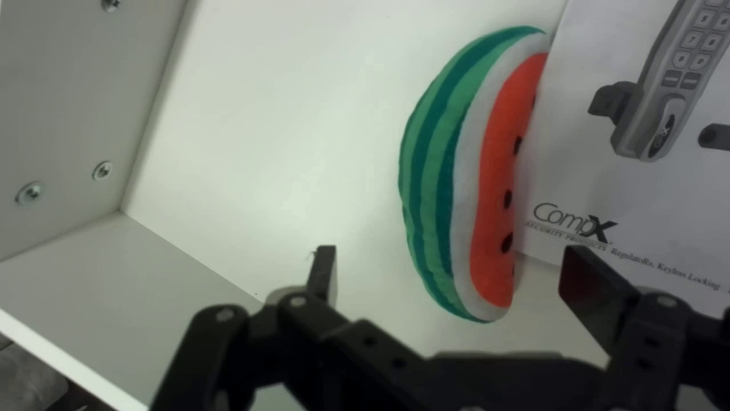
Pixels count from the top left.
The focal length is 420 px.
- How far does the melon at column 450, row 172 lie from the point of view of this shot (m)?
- 0.151 m.
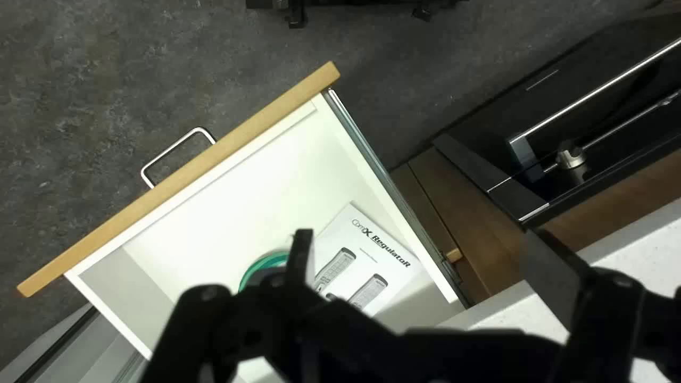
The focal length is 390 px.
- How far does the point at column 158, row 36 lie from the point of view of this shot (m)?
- 1.214 m.
